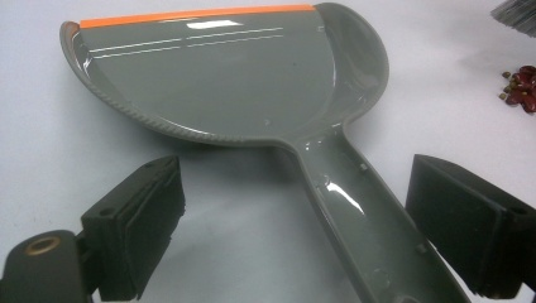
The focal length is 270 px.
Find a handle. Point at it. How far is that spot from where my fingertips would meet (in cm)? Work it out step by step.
Where the fingertips would meet: pixel (293, 167), depth ≈ 11.2 cm
Handle: pixel (397, 272), depth ≈ 8.5 cm
Forward = object depth - fingertip depth = 8.5 - 11.2 = -2.7 cm
Right of the fingertips ≈ 3.0 cm
Down from the fingertips ≈ 3.1 cm
Distance = √(forward² + right² + down²) = √((-2.7)² + 3.0² + 3.1²) = 5.1 cm
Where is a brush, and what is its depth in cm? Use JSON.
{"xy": [515, 15], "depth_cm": 19.5}
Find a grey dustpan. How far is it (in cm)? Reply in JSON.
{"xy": [259, 76], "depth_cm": 17.8}
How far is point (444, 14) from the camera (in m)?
0.27
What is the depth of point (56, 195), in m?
0.12
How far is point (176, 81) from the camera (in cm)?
16.5
